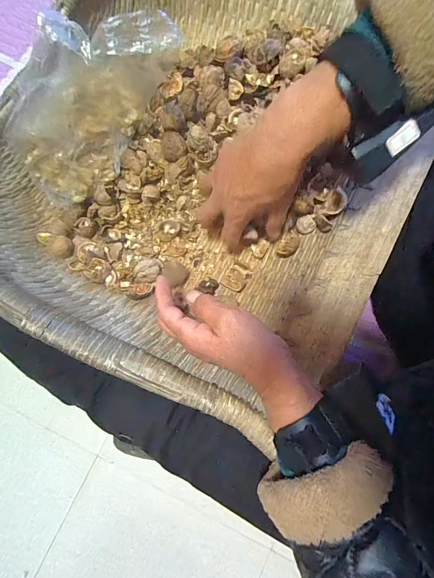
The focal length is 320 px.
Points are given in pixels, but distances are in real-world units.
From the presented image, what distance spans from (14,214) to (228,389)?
1.228 feet

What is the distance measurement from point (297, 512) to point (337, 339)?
14.5 centimetres

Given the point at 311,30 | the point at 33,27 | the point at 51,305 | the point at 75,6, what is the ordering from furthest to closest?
1. the point at 33,27
2. the point at 75,6
3. the point at 311,30
4. the point at 51,305

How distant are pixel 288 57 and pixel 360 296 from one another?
0.269m

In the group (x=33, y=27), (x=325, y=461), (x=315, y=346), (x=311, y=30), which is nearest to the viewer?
(x=325, y=461)

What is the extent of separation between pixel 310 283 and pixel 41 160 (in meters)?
0.380

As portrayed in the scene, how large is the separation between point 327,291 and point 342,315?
0.026 metres

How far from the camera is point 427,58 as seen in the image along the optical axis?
7.40 inches

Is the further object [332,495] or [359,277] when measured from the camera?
[359,277]

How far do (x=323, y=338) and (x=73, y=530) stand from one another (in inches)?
37.23

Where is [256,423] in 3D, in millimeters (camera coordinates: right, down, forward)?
(35, 120, 284)

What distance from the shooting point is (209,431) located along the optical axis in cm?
29.0

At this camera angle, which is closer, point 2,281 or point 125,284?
point 2,281

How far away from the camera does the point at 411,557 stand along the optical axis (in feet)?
0.668

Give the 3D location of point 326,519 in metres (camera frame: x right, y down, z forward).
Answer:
(0.072, 0.152, 0.209)

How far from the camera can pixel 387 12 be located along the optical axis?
0.184 m

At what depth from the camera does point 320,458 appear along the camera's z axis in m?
0.227

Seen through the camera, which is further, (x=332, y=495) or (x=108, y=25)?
(x=108, y=25)

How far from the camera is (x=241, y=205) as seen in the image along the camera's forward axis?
0.286 metres

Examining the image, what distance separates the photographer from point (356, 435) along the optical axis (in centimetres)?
23.9

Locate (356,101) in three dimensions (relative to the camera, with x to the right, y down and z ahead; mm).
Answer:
(95, -128, 218)

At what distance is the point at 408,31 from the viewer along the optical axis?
7.17 inches

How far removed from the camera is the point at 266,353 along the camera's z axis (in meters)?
0.250
